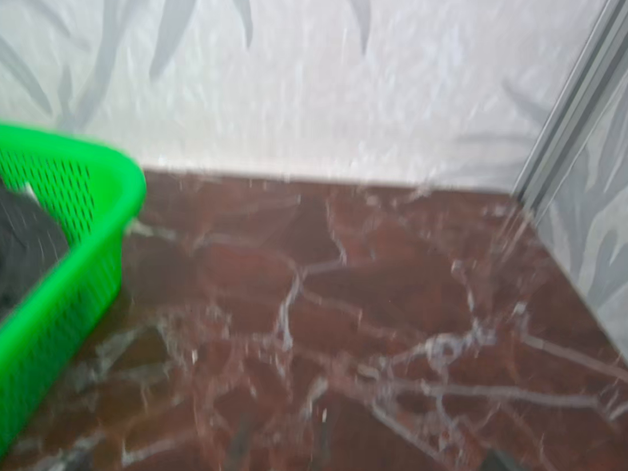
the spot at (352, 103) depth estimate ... 18.2 inches
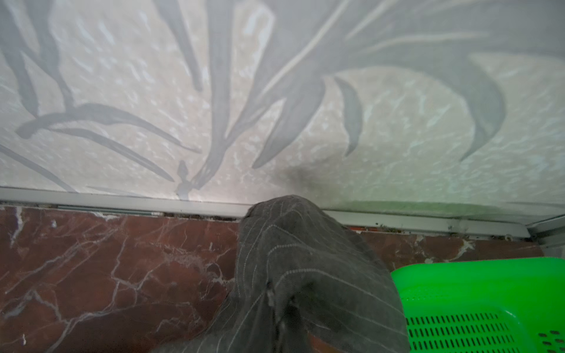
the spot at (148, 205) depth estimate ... 13.1 inches
